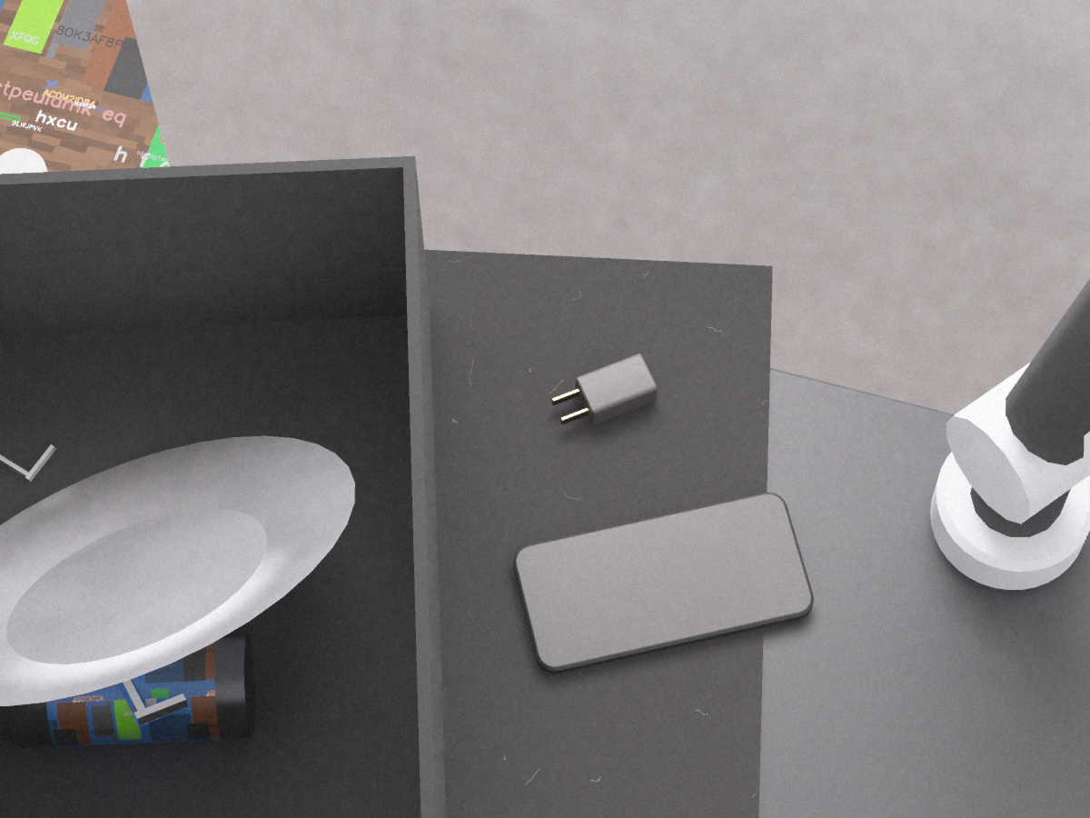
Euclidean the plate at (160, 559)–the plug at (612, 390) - 0.27 m
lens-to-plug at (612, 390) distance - 1.52 m
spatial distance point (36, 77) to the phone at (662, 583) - 1.34 m
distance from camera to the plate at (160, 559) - 1.43 m
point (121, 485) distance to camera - 1.50 m
